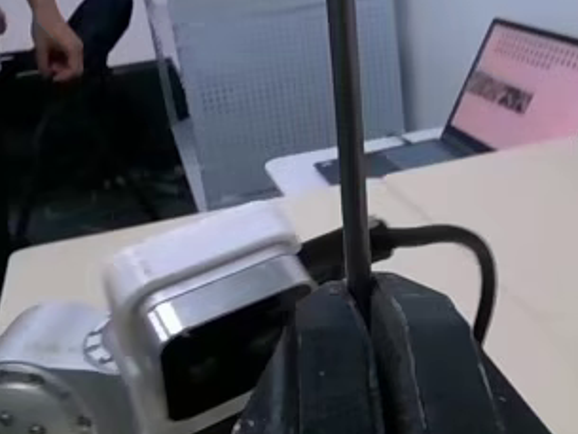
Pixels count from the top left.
Query: What's the depth to the spot at pixel (347, 328)?
Result: 3.1 inches
Query: The spot at pixel (408, 287) or the spot at pixel (48, 406): which one is farther away from the camera?
Result: the spot at pixel (48, 406)
Query: Distance from the spot at pixel (48, 406) to the spot at pixel (408, 287)?
Result: 7.8 inches
Query: distance the spot at pixel (467, 357) and the spot at pixel (146, 326)
Result: 4.2 inches
Query: Now determine: the spot at pixel (146, 326) or the spot at pixel (74, 389), which is farther from the camera?
Result: the spot at pixel (74, 389)
Query: Farther one, the spot at pixel (467, 357) or the spot at pixel (144, 397)?
Result: the spot at pixel (144, 397)
